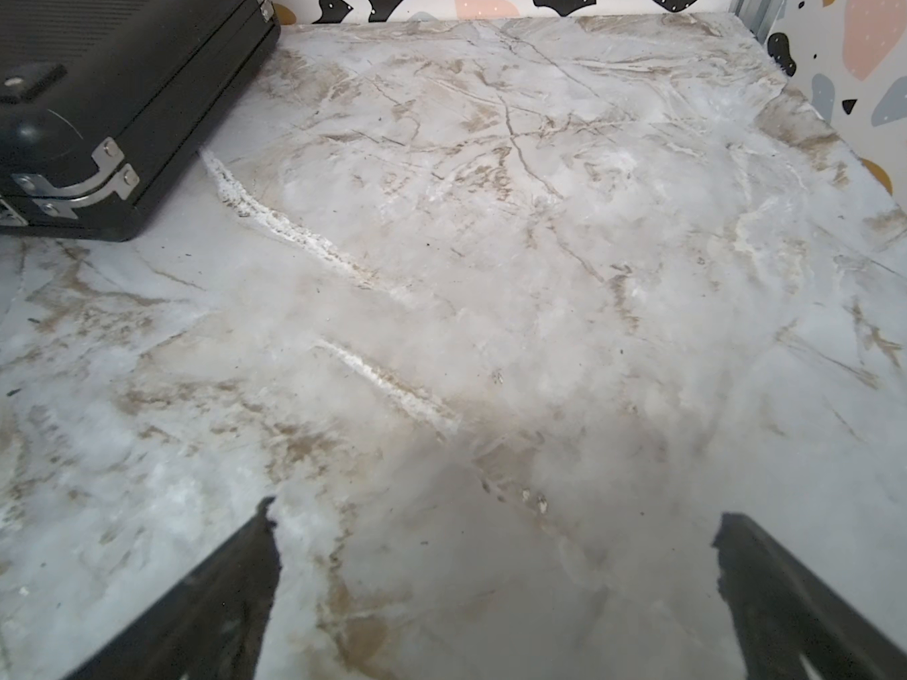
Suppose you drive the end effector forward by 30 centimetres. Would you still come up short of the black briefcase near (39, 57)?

no

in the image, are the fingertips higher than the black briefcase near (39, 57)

no

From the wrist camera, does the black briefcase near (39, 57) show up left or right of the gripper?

left

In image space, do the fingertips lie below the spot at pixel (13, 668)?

no

